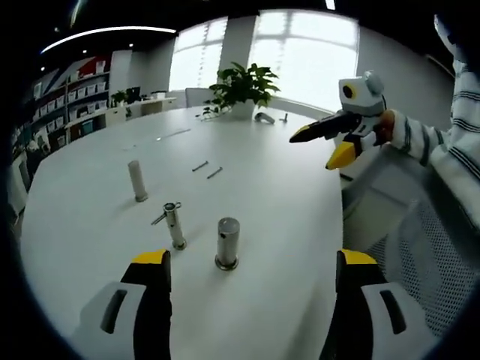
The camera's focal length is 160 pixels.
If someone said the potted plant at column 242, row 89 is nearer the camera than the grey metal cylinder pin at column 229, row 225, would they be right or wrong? wrong
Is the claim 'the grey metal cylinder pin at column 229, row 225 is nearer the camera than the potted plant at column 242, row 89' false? no
